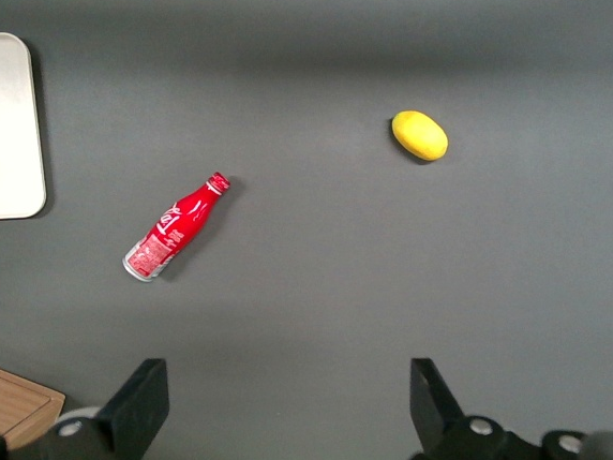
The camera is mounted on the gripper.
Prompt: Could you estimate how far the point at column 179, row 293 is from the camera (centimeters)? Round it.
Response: 60 centimeters

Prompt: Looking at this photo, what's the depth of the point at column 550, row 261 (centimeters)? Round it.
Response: 60 centimeters

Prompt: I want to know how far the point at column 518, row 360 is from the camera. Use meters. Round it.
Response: 0.62 meters

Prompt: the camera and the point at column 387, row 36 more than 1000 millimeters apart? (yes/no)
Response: no

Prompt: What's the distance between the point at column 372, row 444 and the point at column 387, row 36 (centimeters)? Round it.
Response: 58 centimeters

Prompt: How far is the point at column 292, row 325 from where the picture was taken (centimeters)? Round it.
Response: 61 centimeters

